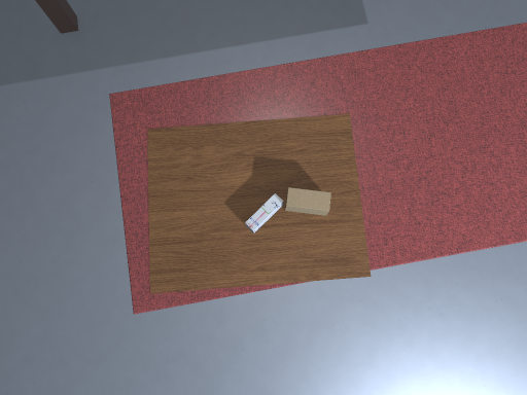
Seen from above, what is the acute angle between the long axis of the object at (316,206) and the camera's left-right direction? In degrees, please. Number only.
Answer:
7
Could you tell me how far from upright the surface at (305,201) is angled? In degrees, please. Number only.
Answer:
90
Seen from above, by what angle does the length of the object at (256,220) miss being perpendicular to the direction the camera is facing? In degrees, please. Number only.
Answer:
45
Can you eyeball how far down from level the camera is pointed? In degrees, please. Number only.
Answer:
77
